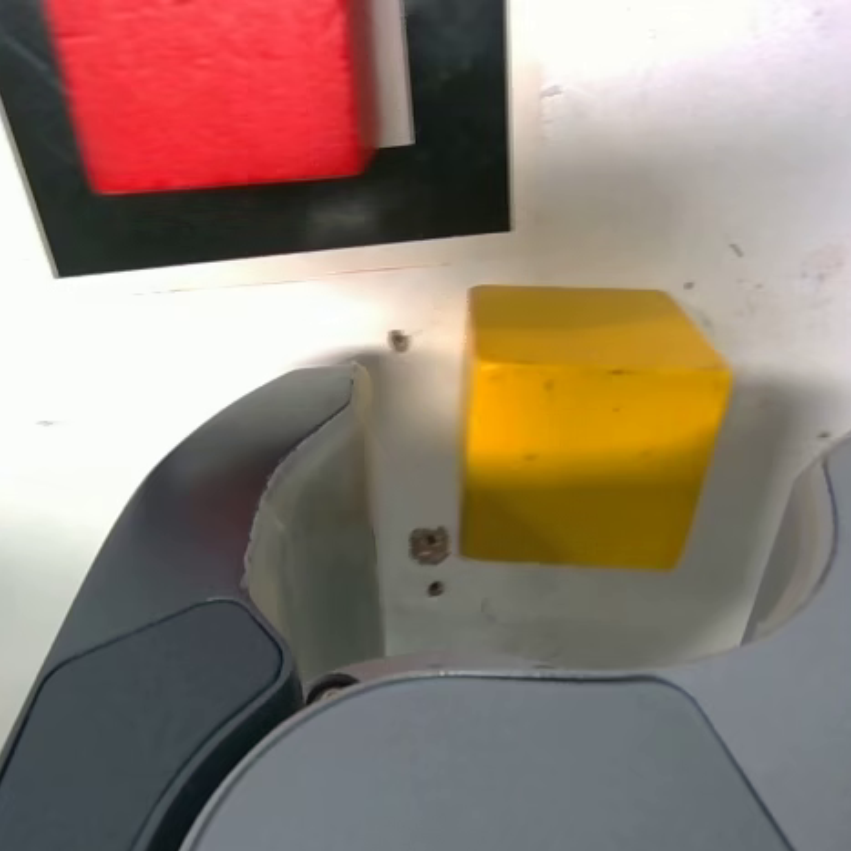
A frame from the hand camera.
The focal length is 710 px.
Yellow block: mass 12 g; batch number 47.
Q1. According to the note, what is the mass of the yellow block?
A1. 12 g

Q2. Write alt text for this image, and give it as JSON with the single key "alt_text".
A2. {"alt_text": "Open grey gripper around a yellow block on a worn white surface, with a red block on a black and white marker behind it"}

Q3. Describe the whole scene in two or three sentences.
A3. A grey gripper with curved jaws is open around a yellow block on a scuffed white surface. Beyond it, a red block sits over a black-bordered marker that is partly out of view. The white surface has a few small holes and marks.

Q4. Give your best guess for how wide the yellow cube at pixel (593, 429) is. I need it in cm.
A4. It measures about 4.0 centimetres.

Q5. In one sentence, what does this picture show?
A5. It shows a close-up of a grey robotic gripper with a yellow block between its open jaws and a red block nearby on a black and white marker.

